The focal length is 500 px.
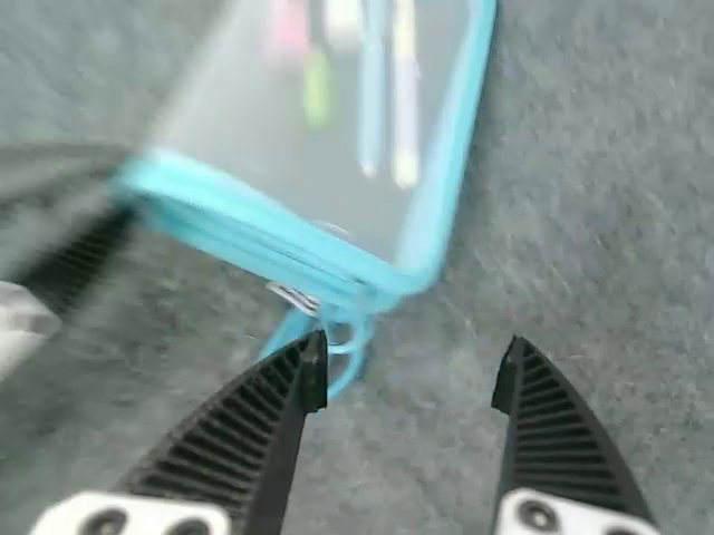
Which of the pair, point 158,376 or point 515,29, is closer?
point 158,376

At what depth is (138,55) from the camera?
0.275 meters

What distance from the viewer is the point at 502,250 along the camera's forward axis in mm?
289

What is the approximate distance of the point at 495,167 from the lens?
29.4 centimetres

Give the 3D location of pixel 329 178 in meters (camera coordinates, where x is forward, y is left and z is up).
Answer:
(0.275, 0.021, 0.049)

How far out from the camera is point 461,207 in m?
0.288

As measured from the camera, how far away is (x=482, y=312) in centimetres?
28.5

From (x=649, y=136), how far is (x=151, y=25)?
0.299 meters

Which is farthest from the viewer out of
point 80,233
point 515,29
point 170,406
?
point 515,29

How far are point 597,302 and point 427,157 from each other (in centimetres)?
12.9

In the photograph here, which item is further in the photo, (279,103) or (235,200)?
(279,103)

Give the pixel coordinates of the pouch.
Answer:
(311, 166)

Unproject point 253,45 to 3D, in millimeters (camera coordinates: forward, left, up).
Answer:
(282, 63, 124)

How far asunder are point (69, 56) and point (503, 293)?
27.1 cm

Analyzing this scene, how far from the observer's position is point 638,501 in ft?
0.256

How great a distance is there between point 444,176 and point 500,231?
0.050m

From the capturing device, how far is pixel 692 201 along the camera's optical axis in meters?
0.308

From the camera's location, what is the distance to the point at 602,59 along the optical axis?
0.313 metres
